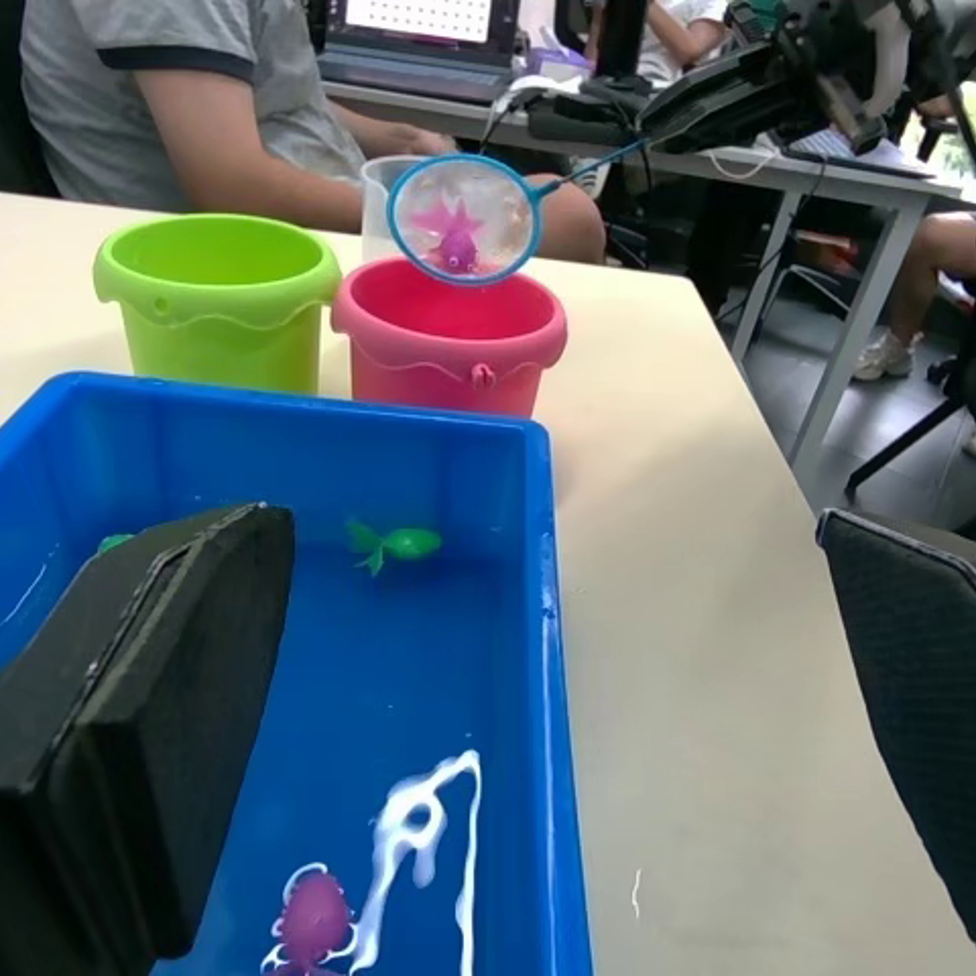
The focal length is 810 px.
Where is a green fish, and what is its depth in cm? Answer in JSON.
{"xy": [403, 543], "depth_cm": 34.2}
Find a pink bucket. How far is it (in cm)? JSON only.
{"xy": [436, 344], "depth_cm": 37.1}
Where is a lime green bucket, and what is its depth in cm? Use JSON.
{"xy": [218, 293], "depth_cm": 37.8}
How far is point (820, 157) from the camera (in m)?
1.126
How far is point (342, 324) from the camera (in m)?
0.394
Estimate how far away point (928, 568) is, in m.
0.078
